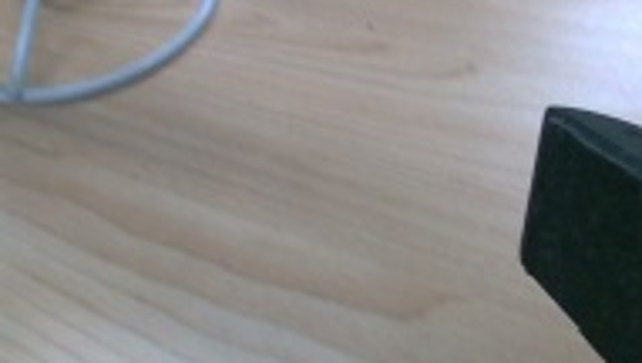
Tell me which of the surface at (384,247) and the surface at (357,65) sits nearer to the lens. The surface at (384,247)
Please compare the surface at (472,18) and the surface at (280,331) and say which is nearer to the camera. The surface at (280,331)
Using depth, how far is the surface at (384,247) from the surface at (310,240), in cm? Around 2.2 cm
What is the distance between the camera and the surface at (42,95), in cm? Around 25.8 cm
depth from camera for the surface at (310,240)
(in cm) Around 22.8 cm
